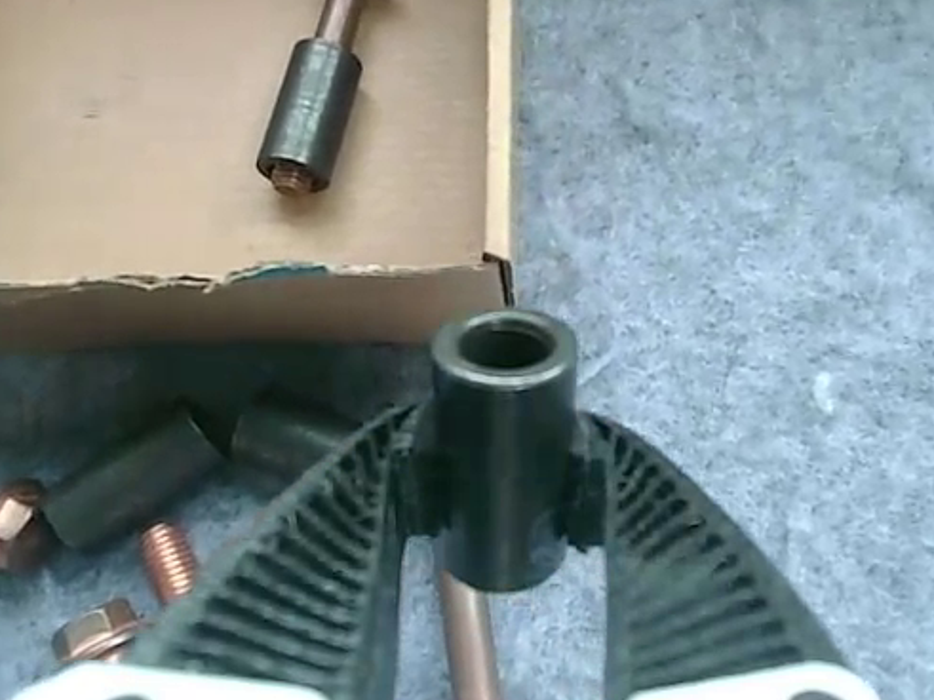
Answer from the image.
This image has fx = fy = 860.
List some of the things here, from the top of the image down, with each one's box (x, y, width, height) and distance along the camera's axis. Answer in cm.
1. copper bolt: [141, 523, 59, 82], 18.1 cm
2. copper bolt: [51, 597, 92, 67], 16.8 cm

